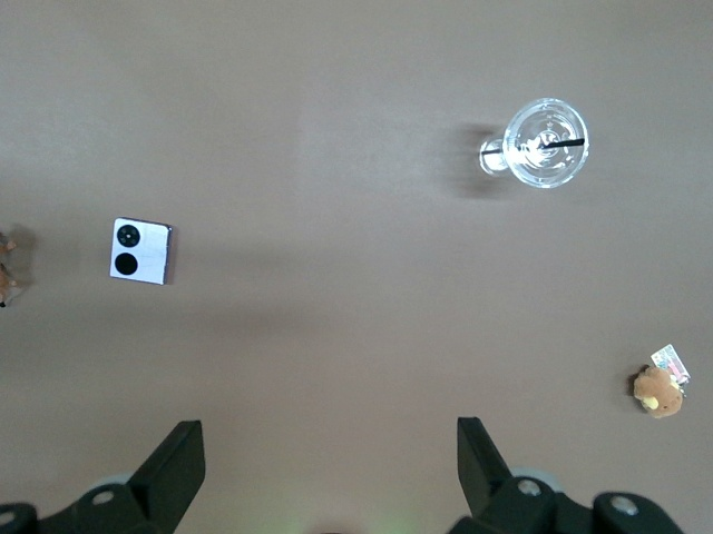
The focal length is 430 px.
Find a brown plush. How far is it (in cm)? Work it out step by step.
Position in the image: (660, 394)
Opposite edges: (643, 404), (672, 380)
Apparent size = √((672 − 643)² + (404 − 380)²) = 38 px
Actual size ≈ 5.7 cm
Distance from the camera = focal length × actual size / apparent size = 430 × 5.7 / 38 = 64.5 cm
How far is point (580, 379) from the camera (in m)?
0.679
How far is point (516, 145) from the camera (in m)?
0.477
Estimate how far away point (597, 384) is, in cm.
68.1
